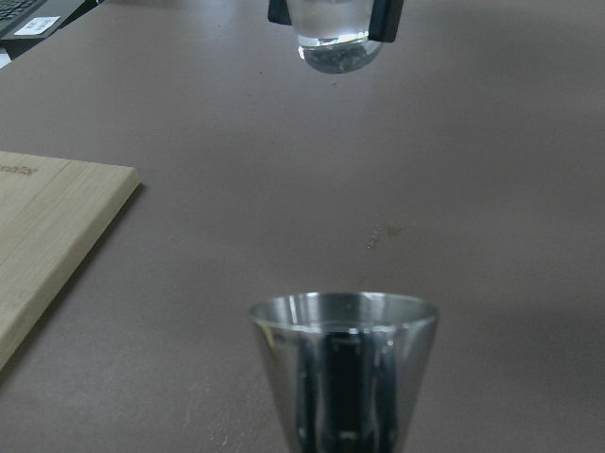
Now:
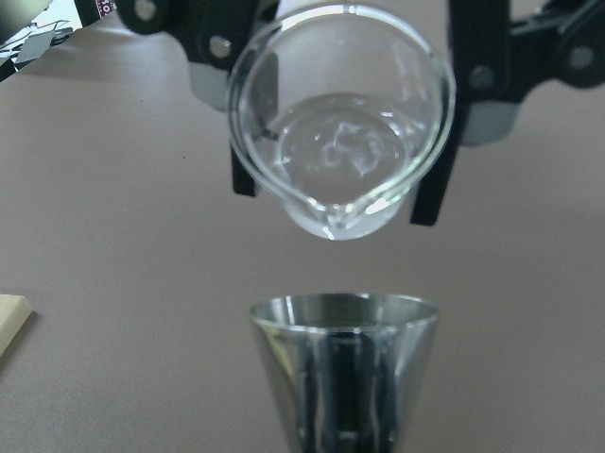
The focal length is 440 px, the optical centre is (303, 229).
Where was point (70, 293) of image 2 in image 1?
[171, 170]
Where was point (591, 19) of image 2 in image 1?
out of view
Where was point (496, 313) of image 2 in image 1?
[554, 199]
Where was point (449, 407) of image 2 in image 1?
[506, 265]
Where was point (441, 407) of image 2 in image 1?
[499, 264]
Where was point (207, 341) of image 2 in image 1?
[290, 208]
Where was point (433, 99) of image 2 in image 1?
out of view
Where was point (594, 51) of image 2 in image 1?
moved
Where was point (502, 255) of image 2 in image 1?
[563, 155]
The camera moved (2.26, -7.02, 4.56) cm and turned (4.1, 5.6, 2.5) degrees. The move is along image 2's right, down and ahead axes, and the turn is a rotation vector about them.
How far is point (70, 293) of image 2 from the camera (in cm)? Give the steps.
Match in image 1: (171, 170)
Lens distortion: small
Corrected for the turn = (171, 170) rotated by (-4.1, -5.6, -2.5) degrees = (122, 207)
Disparity in y = 207 - 293 = -86 px
Pixels from centre = 207 - 229 = -22 px
Depth = (focal length · move down - pixels from centre · move ahead) / disparity = (440 · (-7.02) - (-22) · 4.56) / (-86) = (-3088.8 - (-100.32)) / (-86) = -2988.48 / (-86) = 34.7 cm
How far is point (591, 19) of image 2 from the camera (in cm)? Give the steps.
Match in image 1: out of view, so can't triangulate
Estimated depth ≈ 8.7 cm
